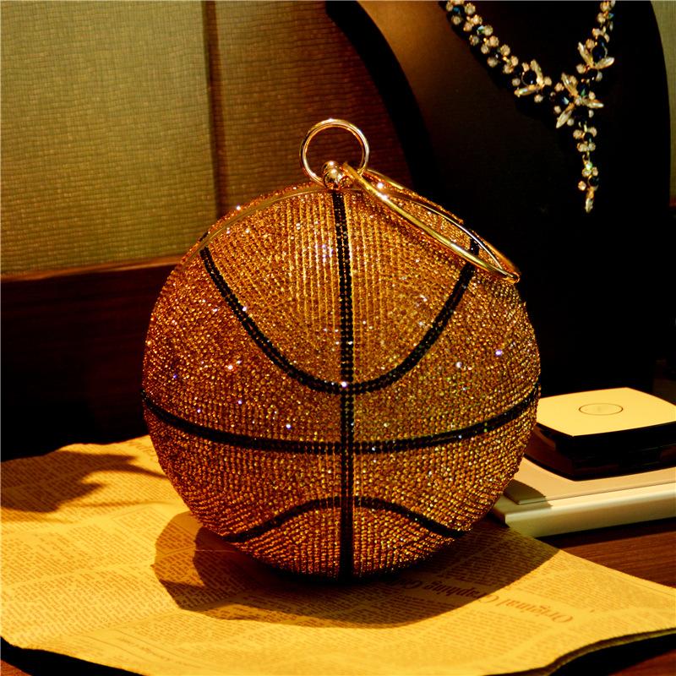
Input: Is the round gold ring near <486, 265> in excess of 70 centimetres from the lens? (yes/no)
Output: no
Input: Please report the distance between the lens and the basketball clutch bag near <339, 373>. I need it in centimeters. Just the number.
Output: 50.3
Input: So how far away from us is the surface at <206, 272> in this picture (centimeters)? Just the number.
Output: 53.9
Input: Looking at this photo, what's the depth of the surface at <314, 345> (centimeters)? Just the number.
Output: 50.5
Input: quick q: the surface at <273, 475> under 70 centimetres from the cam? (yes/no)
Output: yes
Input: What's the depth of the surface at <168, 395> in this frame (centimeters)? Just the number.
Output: 53.4
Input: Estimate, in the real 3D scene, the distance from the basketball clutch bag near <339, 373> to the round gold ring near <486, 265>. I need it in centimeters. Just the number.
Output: 7.3
